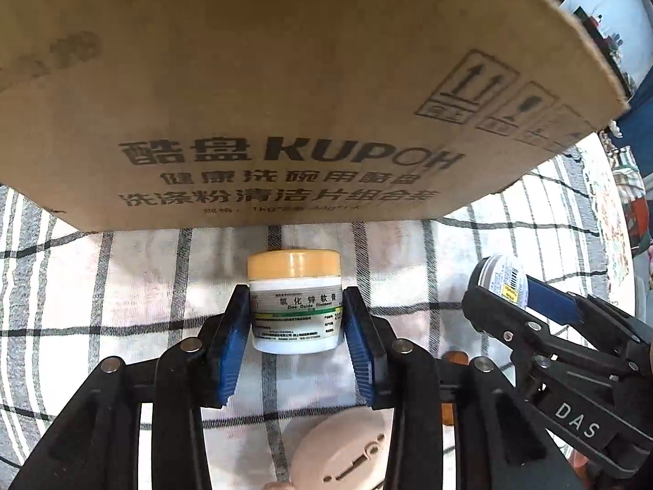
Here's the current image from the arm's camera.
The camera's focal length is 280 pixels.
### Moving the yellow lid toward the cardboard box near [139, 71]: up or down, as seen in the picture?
Up

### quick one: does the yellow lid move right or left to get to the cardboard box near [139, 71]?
Left

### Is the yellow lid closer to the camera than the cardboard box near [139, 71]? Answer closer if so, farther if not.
Farther

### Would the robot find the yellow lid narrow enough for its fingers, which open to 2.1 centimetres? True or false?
True

